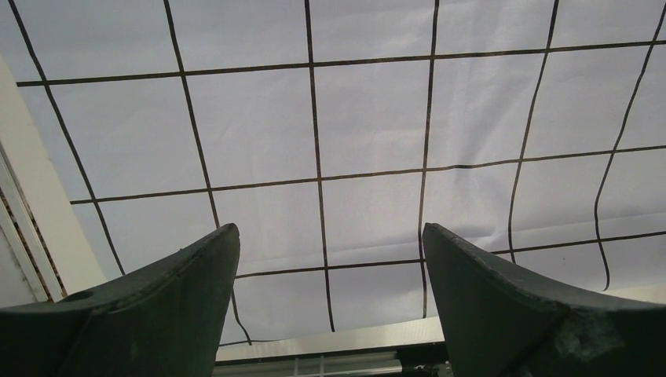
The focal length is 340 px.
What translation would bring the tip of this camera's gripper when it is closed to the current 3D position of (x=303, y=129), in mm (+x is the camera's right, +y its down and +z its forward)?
(-20, -60, 89)

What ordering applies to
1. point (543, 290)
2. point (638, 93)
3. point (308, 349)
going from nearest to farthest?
point (543, 290)
point (638, 93)
point (308, 349)

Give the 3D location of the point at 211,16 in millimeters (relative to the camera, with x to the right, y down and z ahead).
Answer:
(-74, -104, 201)

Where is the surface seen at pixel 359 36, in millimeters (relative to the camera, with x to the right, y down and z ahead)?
(16, -98, 215)

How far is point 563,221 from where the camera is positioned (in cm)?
30.2

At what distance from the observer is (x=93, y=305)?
0.204ft

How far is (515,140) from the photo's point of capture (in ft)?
0.859

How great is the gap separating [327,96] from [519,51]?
137 mm

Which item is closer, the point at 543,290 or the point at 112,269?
the point at 543,290

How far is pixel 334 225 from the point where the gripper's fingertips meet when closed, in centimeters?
12.7

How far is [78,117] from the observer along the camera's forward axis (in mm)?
217

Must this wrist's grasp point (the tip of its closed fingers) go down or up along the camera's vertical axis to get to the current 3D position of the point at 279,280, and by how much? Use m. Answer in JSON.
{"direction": "down", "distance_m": 0.060}

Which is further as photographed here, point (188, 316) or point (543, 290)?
point (188, 316)

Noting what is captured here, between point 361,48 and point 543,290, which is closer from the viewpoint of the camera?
point 543,290

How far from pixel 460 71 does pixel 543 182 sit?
0.126 m

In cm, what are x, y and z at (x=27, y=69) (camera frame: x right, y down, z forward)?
(-18.5, -7.2, 20.1)

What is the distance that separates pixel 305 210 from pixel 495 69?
0.565 feet

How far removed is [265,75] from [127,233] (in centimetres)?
16.2

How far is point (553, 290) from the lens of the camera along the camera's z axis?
0.242 feet

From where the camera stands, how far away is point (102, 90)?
21.1 cm

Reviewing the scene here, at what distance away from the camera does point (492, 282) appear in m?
0.084

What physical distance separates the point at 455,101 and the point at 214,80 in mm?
167

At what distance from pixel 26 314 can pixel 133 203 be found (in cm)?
22.7

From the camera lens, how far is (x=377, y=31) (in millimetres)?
215

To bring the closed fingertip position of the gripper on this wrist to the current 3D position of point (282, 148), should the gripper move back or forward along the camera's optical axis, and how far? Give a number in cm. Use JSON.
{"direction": "forward", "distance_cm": 9.3}

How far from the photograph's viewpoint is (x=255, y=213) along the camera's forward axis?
262 millimetres

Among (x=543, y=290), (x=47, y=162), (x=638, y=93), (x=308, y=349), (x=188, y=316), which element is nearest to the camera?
(x=543, y=290)
